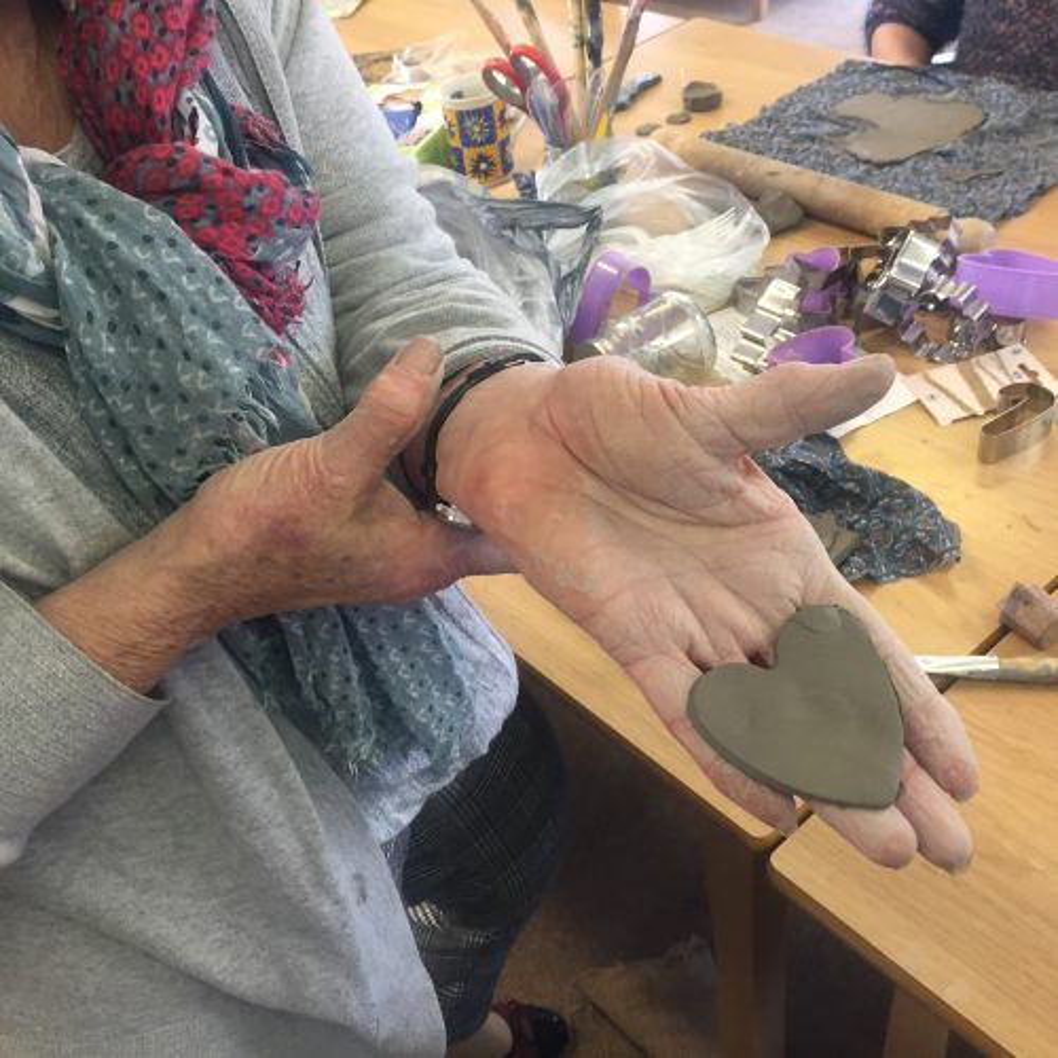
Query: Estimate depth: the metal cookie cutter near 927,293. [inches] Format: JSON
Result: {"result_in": 31.7}
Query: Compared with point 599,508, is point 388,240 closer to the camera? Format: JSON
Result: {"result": false}
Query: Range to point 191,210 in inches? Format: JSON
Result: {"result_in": 22.2}
